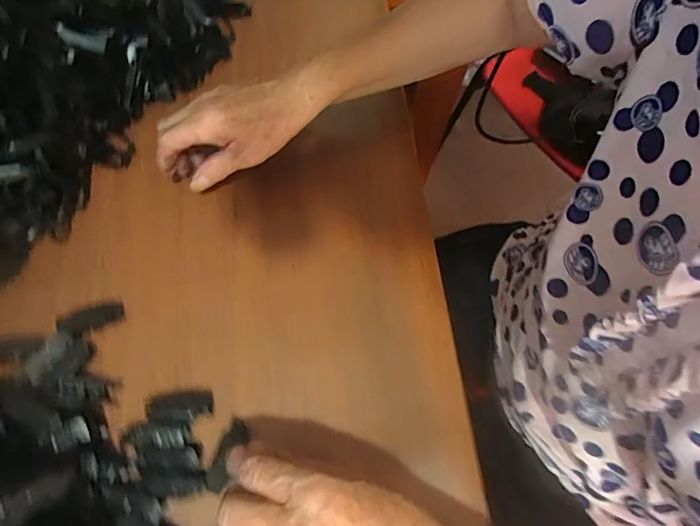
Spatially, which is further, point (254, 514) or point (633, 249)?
point (633, 249)

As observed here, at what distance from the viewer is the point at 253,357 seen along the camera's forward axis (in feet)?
1.239

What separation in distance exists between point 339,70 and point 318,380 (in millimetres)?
252

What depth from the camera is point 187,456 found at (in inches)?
13.02

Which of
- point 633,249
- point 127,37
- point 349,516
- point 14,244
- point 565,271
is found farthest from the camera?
point 127,37

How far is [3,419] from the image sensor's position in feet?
1.036

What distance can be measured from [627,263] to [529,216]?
90.6cm

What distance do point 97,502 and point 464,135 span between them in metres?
1.098

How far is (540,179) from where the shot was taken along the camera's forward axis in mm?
1155

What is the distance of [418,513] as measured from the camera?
10.62 inches

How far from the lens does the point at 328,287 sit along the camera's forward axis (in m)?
0.406

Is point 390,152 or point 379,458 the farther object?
point 390,152

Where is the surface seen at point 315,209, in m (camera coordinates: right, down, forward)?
(-0.033, -0.051, 0.428)

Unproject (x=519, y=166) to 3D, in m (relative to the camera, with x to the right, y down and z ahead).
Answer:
(0.425, -0.245, 1.166)

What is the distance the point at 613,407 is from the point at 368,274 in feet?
0.668

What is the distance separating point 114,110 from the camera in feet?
1.463

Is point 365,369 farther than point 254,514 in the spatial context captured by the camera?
Yes

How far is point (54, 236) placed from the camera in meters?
0.399

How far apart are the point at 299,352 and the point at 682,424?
256mm

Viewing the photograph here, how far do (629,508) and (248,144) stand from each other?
433mm

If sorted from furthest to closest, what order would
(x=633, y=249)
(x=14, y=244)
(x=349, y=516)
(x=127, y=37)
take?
(x=127, y=37) > (x=14, y=244) > (x=633, y=249) > (x=349, y=516)

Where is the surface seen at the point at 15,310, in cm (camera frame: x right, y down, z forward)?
(-28.2, 4.0, 37.8)

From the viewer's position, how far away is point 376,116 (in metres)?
0.462
